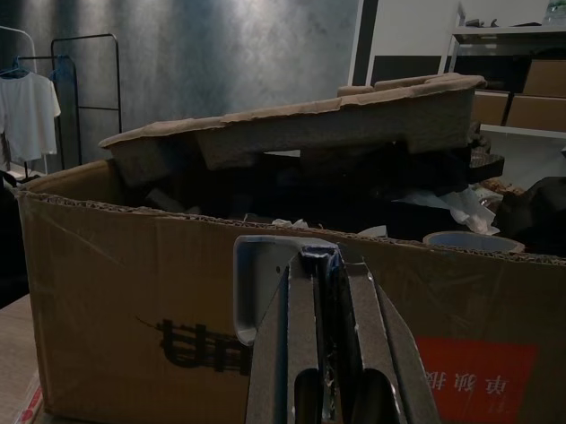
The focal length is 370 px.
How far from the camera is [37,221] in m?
0.230

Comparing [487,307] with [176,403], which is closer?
[487,307]

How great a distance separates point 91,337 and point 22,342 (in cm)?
18.3

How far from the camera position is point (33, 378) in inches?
12.71

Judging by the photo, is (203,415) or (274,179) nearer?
(203,415)

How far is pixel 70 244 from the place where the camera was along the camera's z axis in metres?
0.232

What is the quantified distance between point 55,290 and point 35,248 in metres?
0.031

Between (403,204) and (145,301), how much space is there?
9.35 inches

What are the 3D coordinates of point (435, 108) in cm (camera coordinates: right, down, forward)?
(11.8, -8.0, 27.6)

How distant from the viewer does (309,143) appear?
1.018ft

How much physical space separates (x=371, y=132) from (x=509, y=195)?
12.7cm

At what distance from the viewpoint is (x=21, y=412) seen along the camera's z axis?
0.290 m

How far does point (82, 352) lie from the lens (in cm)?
25.7

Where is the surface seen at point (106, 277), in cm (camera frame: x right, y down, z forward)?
(-11.4, 4.2, 23.5)

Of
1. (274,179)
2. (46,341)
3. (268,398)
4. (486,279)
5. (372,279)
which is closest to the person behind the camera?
(268,398)

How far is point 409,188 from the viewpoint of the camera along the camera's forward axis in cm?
36.4

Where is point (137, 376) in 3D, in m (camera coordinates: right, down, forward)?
(-0.103, 0.118, 0.257)

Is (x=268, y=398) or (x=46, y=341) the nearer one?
(x=268, y=398)

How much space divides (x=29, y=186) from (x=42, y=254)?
0.045 meters

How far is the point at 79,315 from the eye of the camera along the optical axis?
0.810 ft

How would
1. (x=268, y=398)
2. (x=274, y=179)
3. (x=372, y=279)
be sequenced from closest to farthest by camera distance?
(x=268, y=398), (x=372, y=279), (x=274, y=179)

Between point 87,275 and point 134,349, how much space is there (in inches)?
2.38

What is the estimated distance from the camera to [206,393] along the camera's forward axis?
0.839 feet
